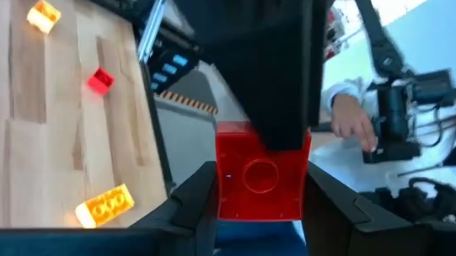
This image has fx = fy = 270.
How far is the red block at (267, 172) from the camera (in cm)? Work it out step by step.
Physical size ≈ 3.0 cm
Edge pixels: (218, 170), (305, 174)
Apparent size = √((305 - 218)² + (174 - 170)²) = 87 px
Distance from the camera = focal length · physical size / apparent size = 270 · 3.0 / 87 = 9.3 cm
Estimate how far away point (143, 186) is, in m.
0.436
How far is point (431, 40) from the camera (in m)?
2.924
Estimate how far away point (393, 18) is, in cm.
324.5
